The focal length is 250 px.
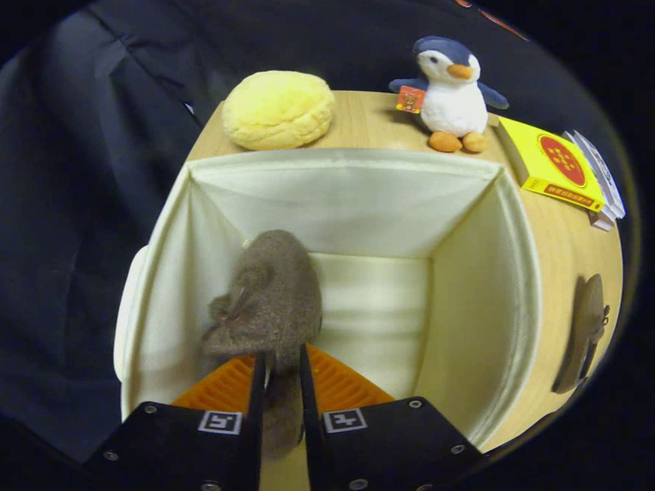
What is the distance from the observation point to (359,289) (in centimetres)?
25.2

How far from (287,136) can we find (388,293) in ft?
0.816

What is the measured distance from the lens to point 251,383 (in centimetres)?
9.0

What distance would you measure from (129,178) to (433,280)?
31.07 inches

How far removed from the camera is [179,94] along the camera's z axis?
0.491 meters

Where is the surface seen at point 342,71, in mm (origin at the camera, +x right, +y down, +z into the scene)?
(63, -471, 444)

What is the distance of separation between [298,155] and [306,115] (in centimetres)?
19.2

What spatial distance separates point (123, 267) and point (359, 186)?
0.770 metres

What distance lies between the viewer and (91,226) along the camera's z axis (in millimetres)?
447

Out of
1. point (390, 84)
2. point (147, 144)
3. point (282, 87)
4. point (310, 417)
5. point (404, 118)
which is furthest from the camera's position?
point (147, 144)

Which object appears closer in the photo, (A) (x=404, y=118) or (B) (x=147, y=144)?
(A) (x=404, y=118)

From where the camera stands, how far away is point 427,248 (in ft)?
0.746

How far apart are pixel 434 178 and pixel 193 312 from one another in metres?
0.182

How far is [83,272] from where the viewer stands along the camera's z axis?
0.417 m

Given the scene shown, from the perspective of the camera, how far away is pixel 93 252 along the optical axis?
45.9 centimetres

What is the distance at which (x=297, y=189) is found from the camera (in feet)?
0.503

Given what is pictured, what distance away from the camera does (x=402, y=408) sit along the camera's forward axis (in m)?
0.066

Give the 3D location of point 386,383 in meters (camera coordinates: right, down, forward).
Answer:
(0.069, 0.162, 0.214)

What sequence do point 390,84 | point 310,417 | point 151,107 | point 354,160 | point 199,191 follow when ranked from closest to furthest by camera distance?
point 310,417
point 354,160
point 199,191
point 390,84
point 151,107

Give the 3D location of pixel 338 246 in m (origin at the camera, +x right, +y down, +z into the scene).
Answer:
(0.011, 0.002, 0.242)

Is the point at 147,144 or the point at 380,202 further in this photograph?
the point at 147,144

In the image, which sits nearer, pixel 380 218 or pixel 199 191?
pixel 199 191

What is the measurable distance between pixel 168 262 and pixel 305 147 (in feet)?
0.963
